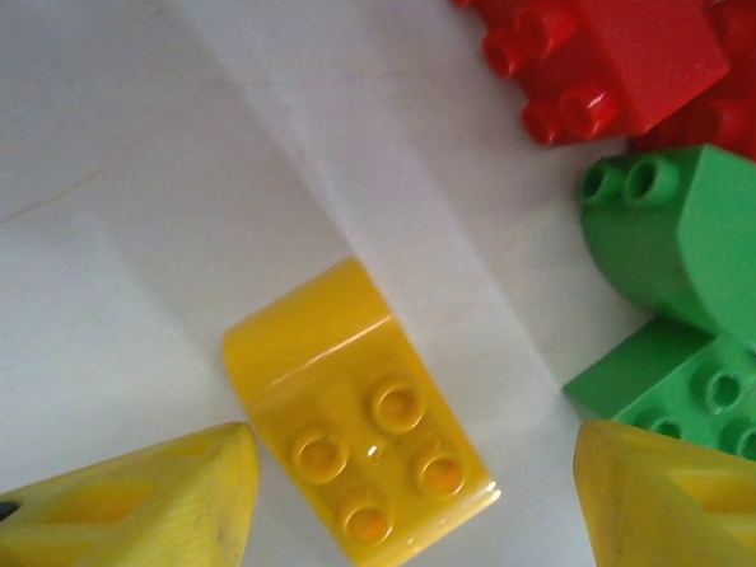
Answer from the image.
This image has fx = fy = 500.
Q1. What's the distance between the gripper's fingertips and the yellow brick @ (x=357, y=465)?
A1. 13 millimetres

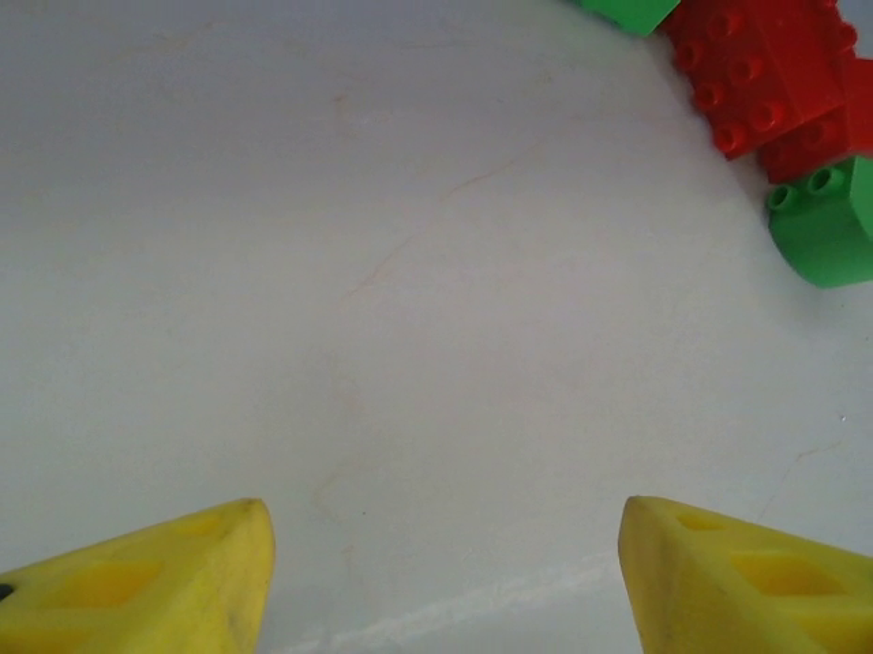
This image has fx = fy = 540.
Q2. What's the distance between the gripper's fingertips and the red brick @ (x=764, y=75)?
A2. 173 millimetres

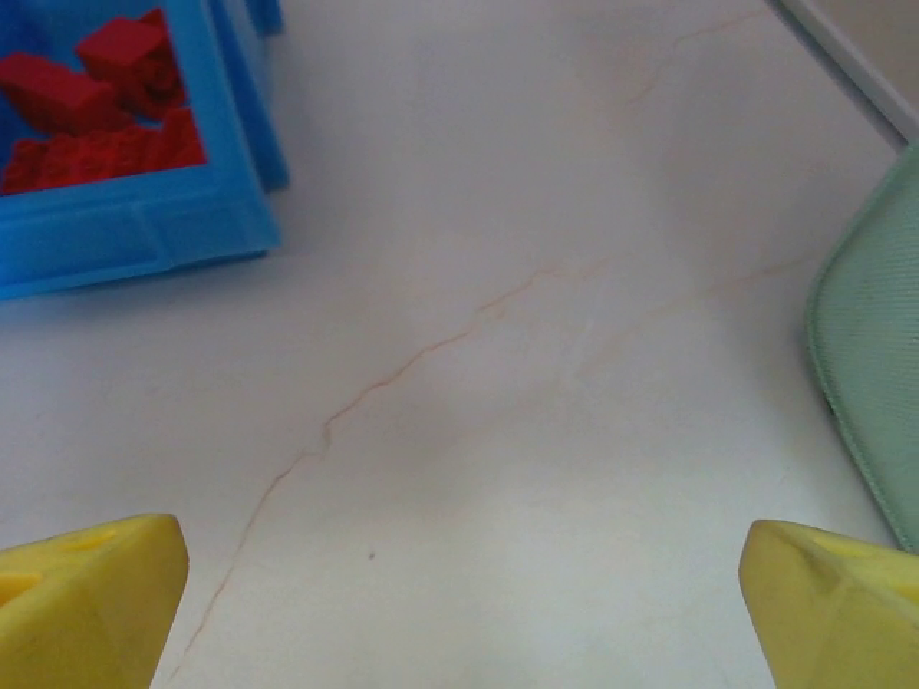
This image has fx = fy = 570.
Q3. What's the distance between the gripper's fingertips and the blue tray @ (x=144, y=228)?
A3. 165 millimetres

